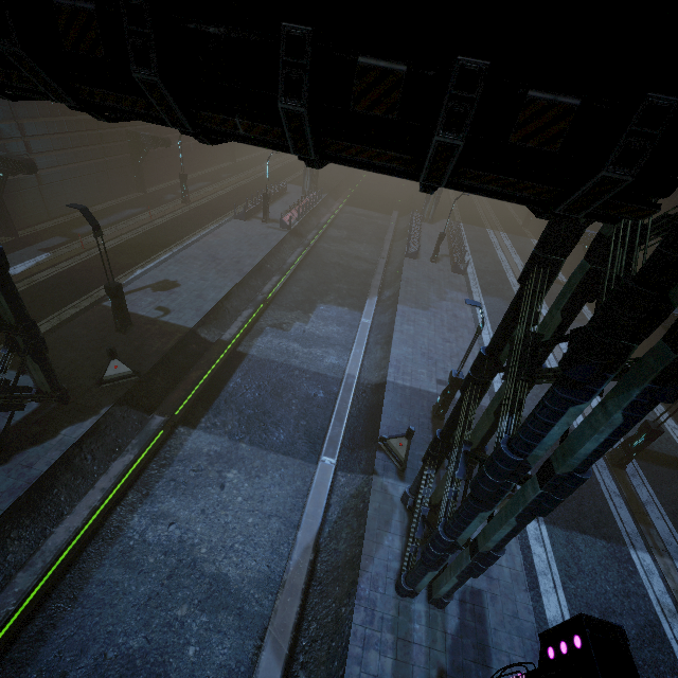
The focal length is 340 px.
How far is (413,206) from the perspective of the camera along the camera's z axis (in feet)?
138

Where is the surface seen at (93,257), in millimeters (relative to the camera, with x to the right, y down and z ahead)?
(-14944, -4938, 20656)

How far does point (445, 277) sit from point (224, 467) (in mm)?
21285

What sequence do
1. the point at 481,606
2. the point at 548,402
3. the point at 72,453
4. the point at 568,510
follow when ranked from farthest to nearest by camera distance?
the point at 568,510 → the point at 72,453 → the point at 481,606 → the point at 548,402

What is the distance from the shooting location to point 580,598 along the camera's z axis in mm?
10039

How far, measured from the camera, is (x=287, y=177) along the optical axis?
4328cm

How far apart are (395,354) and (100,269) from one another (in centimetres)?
1770

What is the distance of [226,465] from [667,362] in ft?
41.6

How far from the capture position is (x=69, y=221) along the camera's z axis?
23.9 metres

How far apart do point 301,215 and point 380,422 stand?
23.9 m

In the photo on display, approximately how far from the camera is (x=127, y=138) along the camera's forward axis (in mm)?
27938

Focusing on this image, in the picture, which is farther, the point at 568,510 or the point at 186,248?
the point at 186,248

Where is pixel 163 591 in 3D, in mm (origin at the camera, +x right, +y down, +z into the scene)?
(-4905, 7069, 9484)

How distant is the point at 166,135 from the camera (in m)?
32.7

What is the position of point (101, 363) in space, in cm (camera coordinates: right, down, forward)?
(-995, 104, 1419)

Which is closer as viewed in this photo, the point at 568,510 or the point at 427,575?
the point at 427,575

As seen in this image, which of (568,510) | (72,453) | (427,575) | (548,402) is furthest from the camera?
(568,510)

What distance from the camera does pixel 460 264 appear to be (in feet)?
93.1

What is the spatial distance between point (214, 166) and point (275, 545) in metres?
43.6

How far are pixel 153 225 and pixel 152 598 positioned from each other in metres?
24.4

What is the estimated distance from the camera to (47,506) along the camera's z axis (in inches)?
405

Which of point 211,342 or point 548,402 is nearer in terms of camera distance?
point 548,402

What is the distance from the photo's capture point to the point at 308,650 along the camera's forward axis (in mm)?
8859
